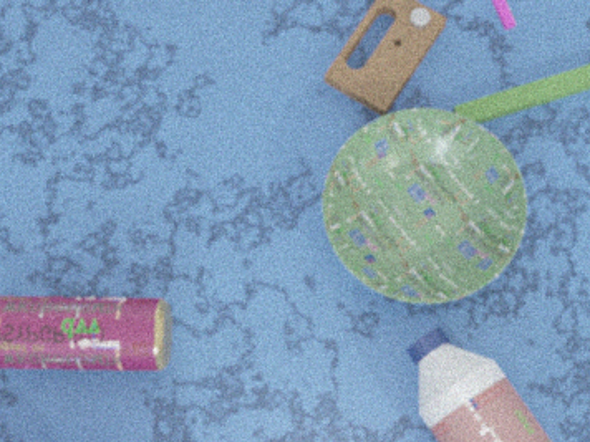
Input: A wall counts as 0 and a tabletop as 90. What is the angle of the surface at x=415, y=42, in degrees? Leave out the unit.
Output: 90
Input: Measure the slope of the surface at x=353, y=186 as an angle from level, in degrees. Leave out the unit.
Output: 43
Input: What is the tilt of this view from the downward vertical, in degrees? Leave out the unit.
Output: 17
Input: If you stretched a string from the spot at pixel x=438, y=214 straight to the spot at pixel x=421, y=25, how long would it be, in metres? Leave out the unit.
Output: 0.15
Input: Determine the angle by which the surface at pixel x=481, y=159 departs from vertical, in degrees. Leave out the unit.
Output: 42
